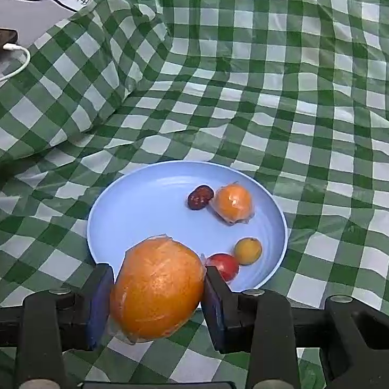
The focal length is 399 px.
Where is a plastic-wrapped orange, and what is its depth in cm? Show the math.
Position in the image: (157, 289)
Edges: (118, 275), (197, 305)
Apparent size = sqrt((197 - 118)^2 + (305 - 275)^2) = 85 px
Physical size ≈ 2.8 cm
Depth = focal length * physical size / apparent size = 399 * 2.8 / 85 = 13.1 cm
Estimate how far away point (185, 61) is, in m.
0.704
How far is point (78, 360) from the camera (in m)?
0.299
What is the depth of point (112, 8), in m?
0.577
